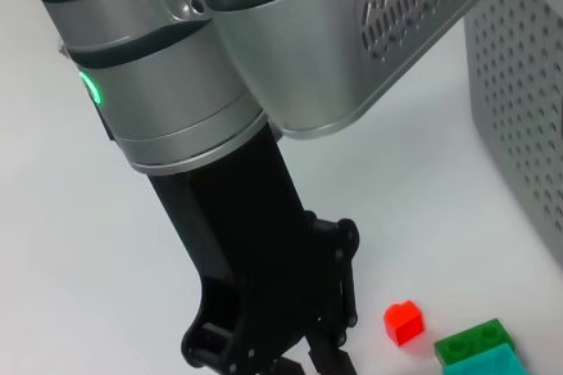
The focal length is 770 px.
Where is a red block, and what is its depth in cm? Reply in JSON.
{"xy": [404, 317], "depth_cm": 36.3}
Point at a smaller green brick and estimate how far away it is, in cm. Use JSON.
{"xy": [484, 337], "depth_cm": 35.3}
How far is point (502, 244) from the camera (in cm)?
39.6
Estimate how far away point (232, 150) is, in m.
0.24
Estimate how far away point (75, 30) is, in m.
0.22
